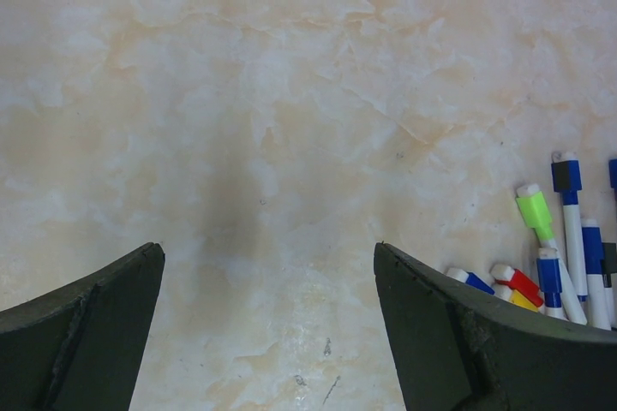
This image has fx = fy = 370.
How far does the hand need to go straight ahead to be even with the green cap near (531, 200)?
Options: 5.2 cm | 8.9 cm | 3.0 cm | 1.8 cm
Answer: 8.9 cm
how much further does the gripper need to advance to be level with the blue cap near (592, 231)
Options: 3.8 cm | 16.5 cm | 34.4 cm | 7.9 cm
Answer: 7.9 cm
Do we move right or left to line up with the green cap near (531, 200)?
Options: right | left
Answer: right
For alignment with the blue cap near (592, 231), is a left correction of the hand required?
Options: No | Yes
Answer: No
